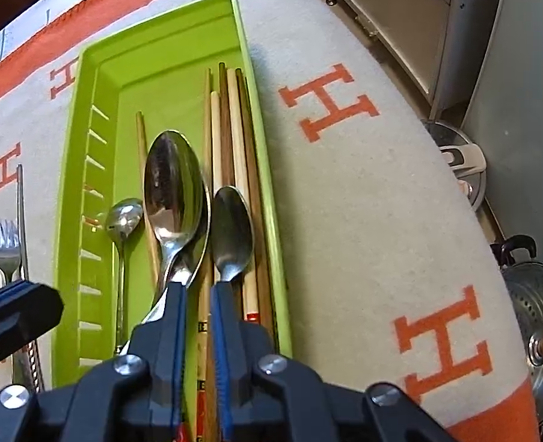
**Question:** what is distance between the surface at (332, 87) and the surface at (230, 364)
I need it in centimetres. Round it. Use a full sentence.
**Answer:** The surface at (332, 87) and the surface at (230, 364) sit about 18 cm from each other.

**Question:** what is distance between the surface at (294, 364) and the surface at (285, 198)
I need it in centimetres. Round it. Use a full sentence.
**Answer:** The surface at (294, 364) and the surface at (285, 198) sit about 13 cm from each other.

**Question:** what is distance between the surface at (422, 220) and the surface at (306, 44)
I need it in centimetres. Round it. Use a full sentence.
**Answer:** The surface at (422, 220) and the surface at (306, 44) sit about 14 cm from each other.

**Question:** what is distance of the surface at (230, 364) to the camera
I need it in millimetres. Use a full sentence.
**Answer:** From the viewpoint of this photo, the surface at (230, 364) is 83 mm away.

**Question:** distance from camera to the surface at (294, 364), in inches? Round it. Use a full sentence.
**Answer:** The estimated depth of the surface at (294, 364) from the camera is 3 in.

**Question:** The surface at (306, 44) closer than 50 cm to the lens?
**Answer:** Yes

